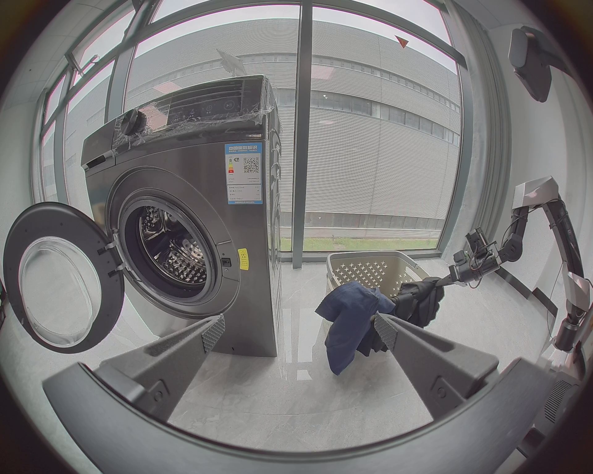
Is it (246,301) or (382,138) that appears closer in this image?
(246,301)

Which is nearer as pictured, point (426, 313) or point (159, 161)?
point (159, 161)

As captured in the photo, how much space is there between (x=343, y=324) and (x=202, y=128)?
1.833ft

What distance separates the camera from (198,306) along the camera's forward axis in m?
0.414

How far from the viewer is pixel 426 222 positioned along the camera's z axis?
47.95 inches

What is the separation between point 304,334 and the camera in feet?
2.151

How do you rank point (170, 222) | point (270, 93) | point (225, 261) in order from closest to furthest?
point (270, 93), point (225, 261), point (170, 222)

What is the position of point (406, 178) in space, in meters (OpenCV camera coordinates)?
(0.851, -0.449, 1.049)

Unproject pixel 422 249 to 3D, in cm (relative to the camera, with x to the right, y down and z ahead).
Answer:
(125.1, 12.9, 132.7)

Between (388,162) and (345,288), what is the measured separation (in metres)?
1.038

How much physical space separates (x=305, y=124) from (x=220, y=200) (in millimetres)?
744

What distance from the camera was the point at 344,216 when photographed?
1159mm

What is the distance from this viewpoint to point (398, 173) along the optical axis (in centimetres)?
103.1

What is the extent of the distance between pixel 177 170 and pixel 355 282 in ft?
1.659

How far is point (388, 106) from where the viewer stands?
81.6 centimetres

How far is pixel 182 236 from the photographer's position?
64.5 centimetres

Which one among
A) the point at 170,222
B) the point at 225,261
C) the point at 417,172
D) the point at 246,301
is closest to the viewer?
the point at 225,261

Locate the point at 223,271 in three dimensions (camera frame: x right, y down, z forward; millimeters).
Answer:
(-173, 83, 360)

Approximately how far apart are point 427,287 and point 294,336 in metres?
0.564

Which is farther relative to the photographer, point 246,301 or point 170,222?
point 170,222

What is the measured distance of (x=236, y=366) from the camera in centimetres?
49.2

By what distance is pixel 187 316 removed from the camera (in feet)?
1.414

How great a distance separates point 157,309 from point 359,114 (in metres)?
1.460
